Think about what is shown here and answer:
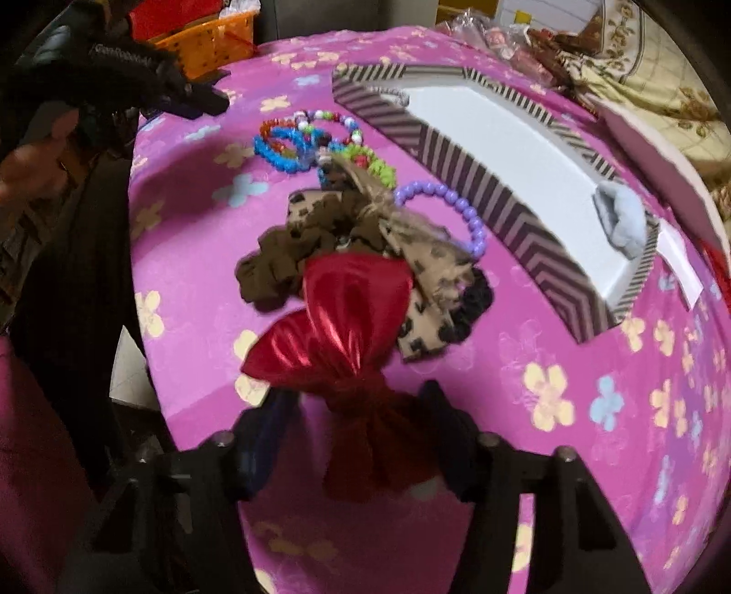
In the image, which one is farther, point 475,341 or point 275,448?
point 475,341

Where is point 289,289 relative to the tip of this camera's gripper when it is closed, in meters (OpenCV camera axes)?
(-0.032, -0.048, 0.007)

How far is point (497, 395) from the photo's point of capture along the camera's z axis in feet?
0.41

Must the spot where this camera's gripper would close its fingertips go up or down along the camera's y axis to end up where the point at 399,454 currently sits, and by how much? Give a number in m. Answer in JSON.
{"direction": "down", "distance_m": 0.020}

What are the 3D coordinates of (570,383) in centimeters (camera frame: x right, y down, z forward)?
(13.0, 4.2, 12.6)

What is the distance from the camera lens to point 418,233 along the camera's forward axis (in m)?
0.12

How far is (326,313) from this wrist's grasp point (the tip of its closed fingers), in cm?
4.2

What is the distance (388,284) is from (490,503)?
0.09 meters

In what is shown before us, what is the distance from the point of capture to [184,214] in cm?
17.2

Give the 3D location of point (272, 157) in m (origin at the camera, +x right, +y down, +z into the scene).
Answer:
(-0.062, -0.120, 0.187)

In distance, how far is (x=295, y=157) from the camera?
18.6 centimetres

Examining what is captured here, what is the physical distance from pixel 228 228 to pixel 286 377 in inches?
4.50

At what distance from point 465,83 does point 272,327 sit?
17.02 inches

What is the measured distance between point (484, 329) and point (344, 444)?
94 millimetres

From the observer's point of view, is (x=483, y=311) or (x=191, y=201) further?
(x=191, y=201)

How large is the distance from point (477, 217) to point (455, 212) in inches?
0.60

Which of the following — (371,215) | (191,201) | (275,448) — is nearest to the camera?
(275,448)

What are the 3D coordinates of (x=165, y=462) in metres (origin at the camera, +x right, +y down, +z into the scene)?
(-0.057, 0.046, 0.062)

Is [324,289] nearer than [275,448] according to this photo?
No

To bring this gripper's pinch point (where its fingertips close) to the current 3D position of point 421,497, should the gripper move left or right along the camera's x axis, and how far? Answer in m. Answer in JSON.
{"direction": "right", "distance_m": 0.030}

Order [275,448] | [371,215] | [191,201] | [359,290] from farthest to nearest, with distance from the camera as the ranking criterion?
[191,201], [371,215], [359,290], [275,448]

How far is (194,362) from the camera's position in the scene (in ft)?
0.42

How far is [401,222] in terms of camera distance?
0.410ft

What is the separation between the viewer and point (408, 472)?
0.10m

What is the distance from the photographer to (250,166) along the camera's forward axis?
193 mm

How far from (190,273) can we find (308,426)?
116mm

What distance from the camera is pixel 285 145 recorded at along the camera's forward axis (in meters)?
0.20
